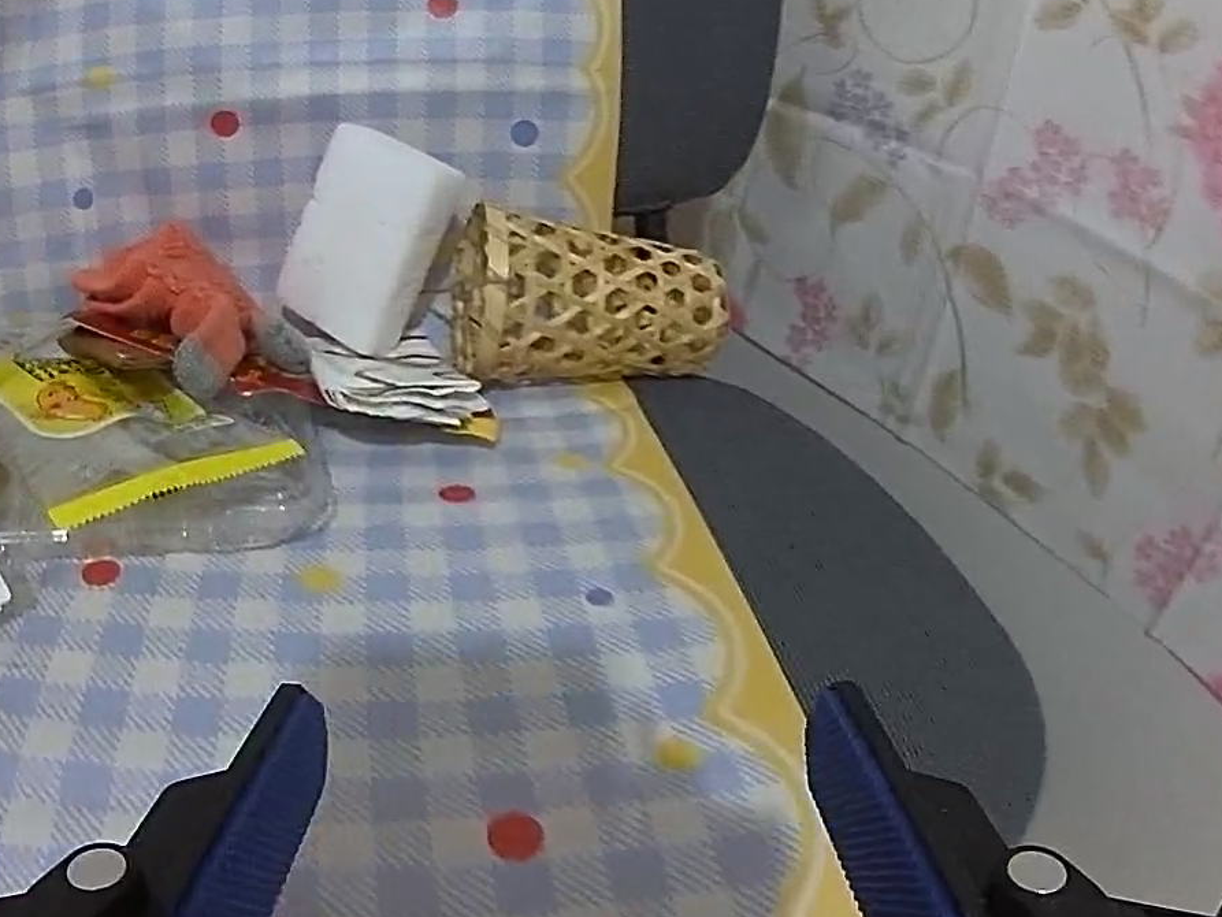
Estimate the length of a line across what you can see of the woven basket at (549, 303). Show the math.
Actual span ≈ 7.5 cm
Opposite edges: (573, 379), (606, 235)
Apparent span = √((606 − 573)² + (379 − 235)²) = 148 px
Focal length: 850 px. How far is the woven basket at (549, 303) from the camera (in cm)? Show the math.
Depth = focal length × actual span / apparent span = 850 × 7.5 / 148 = 43.1 cm
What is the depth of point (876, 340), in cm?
53.6
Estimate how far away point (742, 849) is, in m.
0.217
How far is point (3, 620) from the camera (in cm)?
24.1
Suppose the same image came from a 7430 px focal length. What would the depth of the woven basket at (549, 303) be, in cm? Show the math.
Depth = focal length × actual span / apparent span = 7430 × 7.5 / 148 = 376.5 cm
